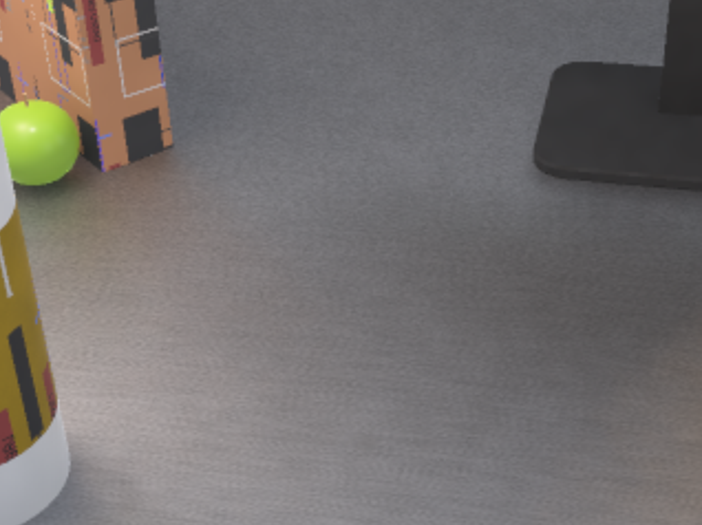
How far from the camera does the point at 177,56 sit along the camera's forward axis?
106.4cm

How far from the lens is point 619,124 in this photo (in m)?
0.921

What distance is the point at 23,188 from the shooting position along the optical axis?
2.941ft

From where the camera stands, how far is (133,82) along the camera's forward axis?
0.891 m

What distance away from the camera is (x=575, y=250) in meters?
0.808

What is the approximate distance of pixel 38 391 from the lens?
24.17 inches

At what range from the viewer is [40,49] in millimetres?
918
